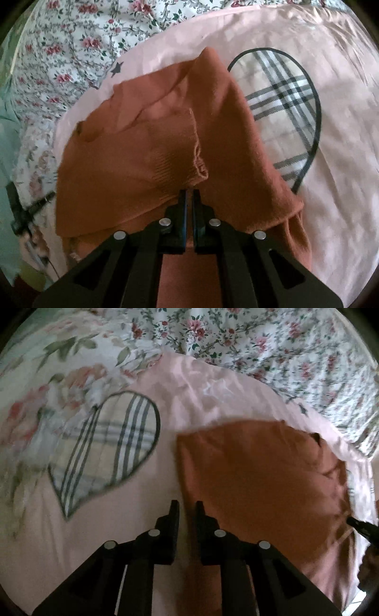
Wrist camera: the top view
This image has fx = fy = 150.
Which sits closer to the camera, the plaid heart @ (280, 99) or the point at (102, 89), in this frame?
Answer:
plaid heart @ (280, 99)
Ranking the point at (87, 186) and the ribbed cuff @ (198, 163) by distance from the camera, which comes out farther?
Answer:
point at (87, 186)
the depth at the point at (308, 155), in millimeters? Just the number.
Answer:
97
How far is the point at (248, 73) from me, looking through this camera, in millimeters? Just the number.
Answer:
140
Report the depth value at the point at (128, 72). I need it in millimeters. Just the number.
Answer:
236
Tell me the distance between the plaid heart @ (280, 99) and the ribbed cuff @ (198, 163). I need it in millimeters. Just the number.
Answer:
109
